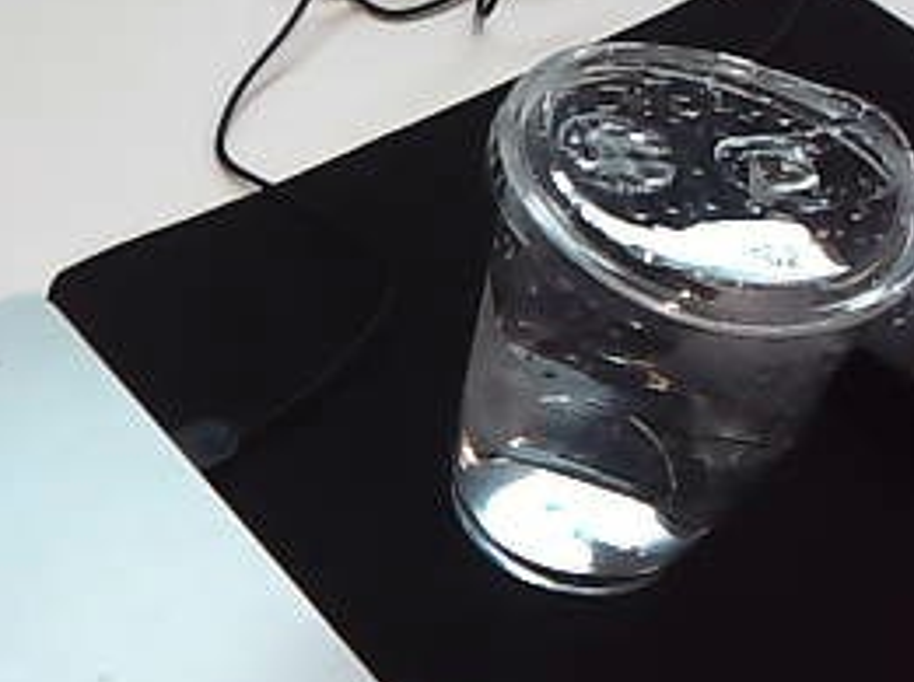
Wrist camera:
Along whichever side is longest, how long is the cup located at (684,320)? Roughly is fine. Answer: Roughly 0.13 m.
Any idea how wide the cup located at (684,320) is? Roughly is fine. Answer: My estimate is 0.08 m.
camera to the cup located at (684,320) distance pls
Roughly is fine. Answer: Depth: 0.32 m.
